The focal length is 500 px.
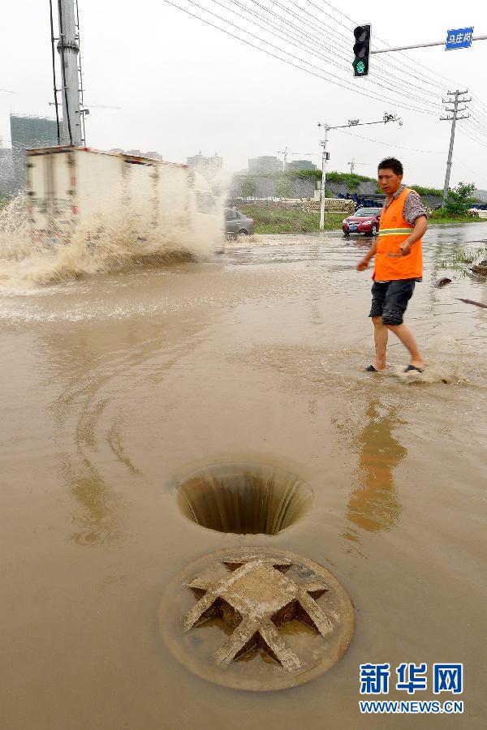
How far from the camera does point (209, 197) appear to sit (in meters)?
15.2

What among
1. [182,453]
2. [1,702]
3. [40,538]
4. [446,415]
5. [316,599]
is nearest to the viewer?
[1,702]

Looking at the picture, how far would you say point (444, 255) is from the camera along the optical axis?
648 inches

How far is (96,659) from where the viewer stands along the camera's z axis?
1795 mm

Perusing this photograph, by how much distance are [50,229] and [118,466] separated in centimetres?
940

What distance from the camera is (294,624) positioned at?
1.96 m

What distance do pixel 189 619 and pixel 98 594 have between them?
1.38 ft

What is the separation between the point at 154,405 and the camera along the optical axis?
13.2 ft

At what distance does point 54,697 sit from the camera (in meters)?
1.67

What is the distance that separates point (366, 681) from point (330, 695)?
0.15m

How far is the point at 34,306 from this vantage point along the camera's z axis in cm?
775

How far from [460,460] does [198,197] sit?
502 inches

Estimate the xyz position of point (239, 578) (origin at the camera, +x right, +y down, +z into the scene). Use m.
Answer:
(-0.02, 0.89, 2.08)

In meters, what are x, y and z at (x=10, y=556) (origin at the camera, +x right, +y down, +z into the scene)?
(-1.08, 0.89, 2.32)

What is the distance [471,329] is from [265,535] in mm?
5111

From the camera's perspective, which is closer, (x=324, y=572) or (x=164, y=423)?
(x=324, y=572)

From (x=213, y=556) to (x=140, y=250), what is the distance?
10915 millimetres

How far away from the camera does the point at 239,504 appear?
9.96 feet

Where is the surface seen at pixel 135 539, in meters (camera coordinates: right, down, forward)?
(-0.53, 0.85, 2.44)

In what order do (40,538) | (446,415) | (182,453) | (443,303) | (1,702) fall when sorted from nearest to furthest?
(1,702) → (40,538) → (182,453) → (446,415) → (443,303)

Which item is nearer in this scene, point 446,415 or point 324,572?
point 324,572

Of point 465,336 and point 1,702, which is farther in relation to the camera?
point 465,336

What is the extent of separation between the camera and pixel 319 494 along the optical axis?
286cm
